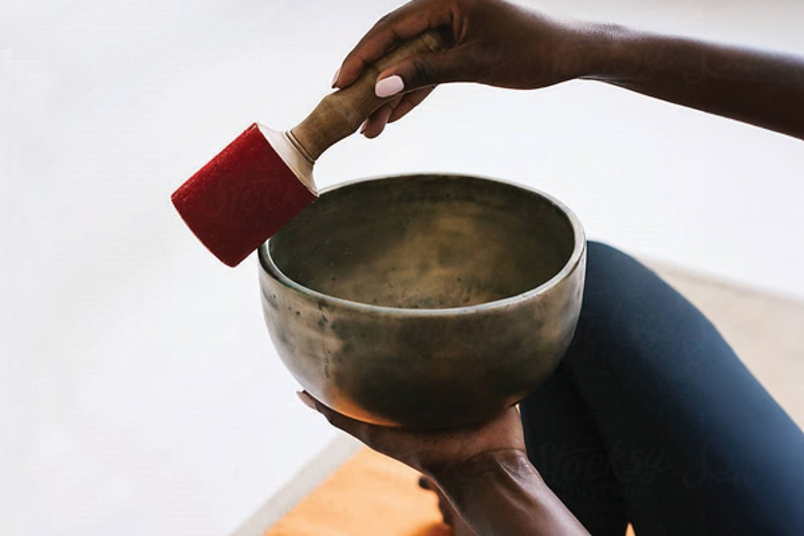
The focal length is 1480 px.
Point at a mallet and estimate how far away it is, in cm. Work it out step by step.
Location: (276, 165)
Opposite edges: (196, 235), (434, 31)
Size in pixels = √((434 − 196)² + (235 − 31)²) = 313 px
True size ≈ 18.9 cm
Distance = focal length × true size / size in pixels = 1480 × 18.9 / 313 = 89.4 cm
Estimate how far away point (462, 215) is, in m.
1.049
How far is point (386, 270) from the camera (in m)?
1.078
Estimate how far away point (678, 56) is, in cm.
101.9
